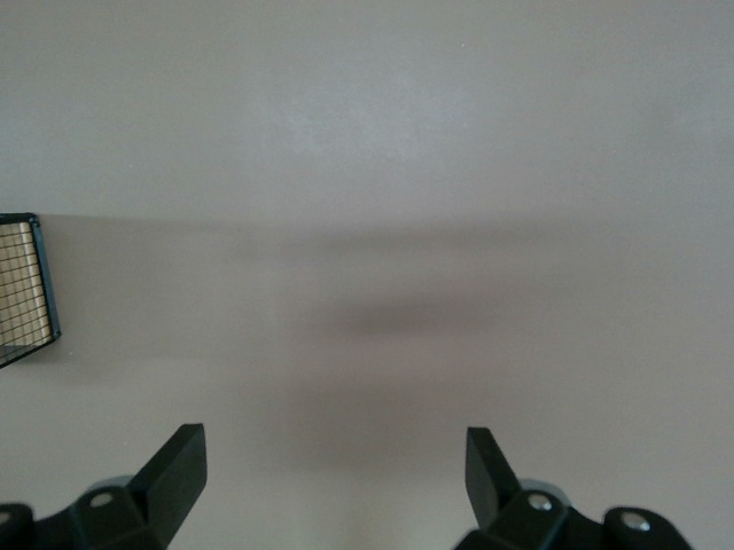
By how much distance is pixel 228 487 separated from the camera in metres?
0.597

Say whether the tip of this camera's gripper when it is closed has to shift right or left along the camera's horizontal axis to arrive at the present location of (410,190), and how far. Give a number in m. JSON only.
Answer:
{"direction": "right", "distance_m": 0.056}

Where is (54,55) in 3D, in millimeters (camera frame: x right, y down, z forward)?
(-344, -242, 480)

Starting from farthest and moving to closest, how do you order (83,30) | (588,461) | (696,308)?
(588,461) > (696,308) > (83,30)

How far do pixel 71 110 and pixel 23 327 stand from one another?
0.835ft

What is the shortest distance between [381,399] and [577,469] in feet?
0.892

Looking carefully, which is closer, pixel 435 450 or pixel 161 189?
pixel 161 189

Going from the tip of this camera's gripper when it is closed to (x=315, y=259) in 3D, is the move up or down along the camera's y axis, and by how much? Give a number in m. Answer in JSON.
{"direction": "up", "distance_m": 0.080}

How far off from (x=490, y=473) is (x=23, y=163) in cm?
61.0

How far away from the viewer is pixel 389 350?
0.542m

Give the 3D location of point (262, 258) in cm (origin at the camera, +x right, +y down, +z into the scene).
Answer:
(-12.7, -2.2, 52.3)

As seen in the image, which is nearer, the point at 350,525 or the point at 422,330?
the point at 422,330

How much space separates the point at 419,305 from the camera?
528 mm

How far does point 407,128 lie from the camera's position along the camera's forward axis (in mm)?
483

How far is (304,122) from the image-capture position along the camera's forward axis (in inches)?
19.12

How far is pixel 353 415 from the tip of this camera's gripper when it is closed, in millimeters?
417

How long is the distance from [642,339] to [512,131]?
0.966 feet

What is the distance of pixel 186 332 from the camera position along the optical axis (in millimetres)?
548

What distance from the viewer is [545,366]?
21.25 inches

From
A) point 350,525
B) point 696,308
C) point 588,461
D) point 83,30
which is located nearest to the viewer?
point 83,30

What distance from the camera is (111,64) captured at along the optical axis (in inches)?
18.87

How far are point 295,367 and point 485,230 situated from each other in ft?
0.926

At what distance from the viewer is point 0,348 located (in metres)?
0.495

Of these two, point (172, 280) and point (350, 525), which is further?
point (350, 525)

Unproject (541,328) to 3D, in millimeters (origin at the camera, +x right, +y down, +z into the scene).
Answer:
(205, 62, 529)

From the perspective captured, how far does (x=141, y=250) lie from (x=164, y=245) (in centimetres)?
2.9

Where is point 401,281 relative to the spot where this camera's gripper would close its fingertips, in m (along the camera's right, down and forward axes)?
(0.048, -0.054, 0.359)
